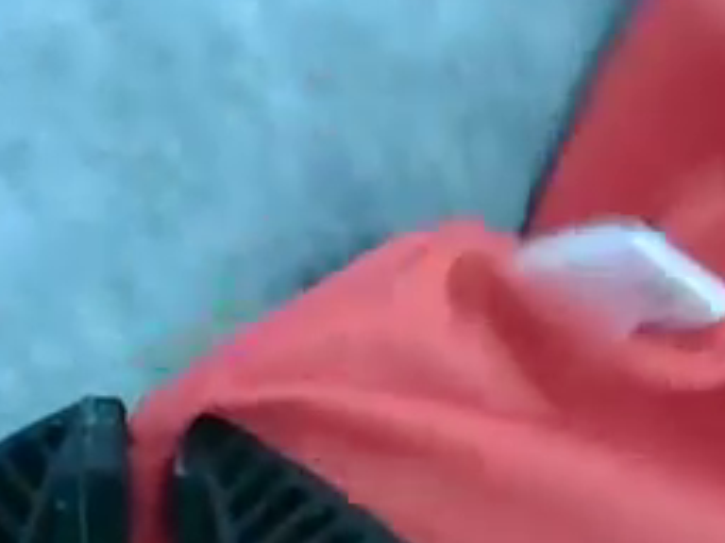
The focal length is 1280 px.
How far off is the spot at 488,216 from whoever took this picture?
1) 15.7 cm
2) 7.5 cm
1
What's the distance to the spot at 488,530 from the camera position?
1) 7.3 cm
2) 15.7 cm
2
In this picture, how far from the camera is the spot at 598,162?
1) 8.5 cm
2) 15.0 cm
2
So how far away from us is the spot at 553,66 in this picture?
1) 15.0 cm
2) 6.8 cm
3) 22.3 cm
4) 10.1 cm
1
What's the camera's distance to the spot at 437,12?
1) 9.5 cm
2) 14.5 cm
2
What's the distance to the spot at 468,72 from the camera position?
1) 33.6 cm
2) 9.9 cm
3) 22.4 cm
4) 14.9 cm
4
